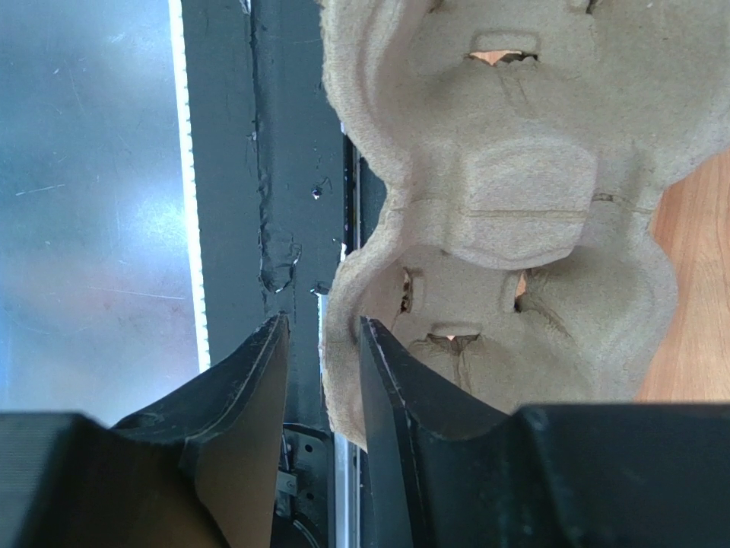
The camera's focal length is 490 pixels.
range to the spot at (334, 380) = 155mm.
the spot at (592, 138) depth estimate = 125mm.
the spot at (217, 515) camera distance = 60mm.
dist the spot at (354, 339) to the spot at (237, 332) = 226mm.
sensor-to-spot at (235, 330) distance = 355mm.
